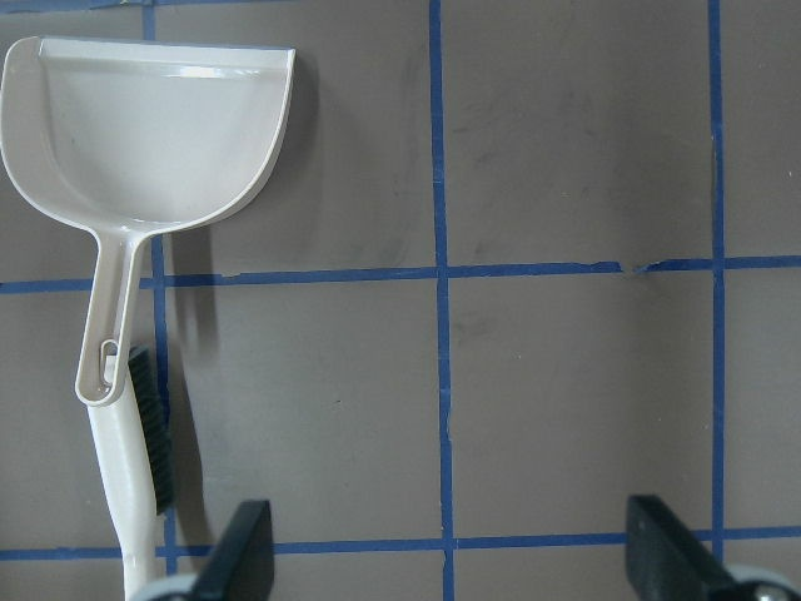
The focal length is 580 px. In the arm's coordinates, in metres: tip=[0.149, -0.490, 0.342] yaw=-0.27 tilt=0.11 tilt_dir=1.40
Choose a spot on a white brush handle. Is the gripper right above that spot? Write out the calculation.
White brush handle: at (115, 422)
Going straight down, the gripper lands at: (423, 372)
Error right in the picture ≈ -0.242 m
Error up in the picture ≈ -0.031 m
Picture right, in the arm's axes = (cos(yaw), sin(yaw)) = (cos(-0.27), sin(-0.27)) = (0.964, -0.267)
Picture up, in the arm's axes = (-sin(yaw), cos(yaw)) = (0.267, 0.964)
Move = error right × picture right + error up × picture up = -0.242 × (0.964, -0.267) + (-0.031) × (0.267, 0.964) = (-0.242, 0.035) m
Target = tip + move = (0.149, -0.490) + (-0.242, 0.035) = (-0.093, -0.455) m
Length of the move = √((-0.242)² + 0.035²) = 0.245 m
Lined up (within 0.02 m)? 0.245 ≥ 0.02, so no
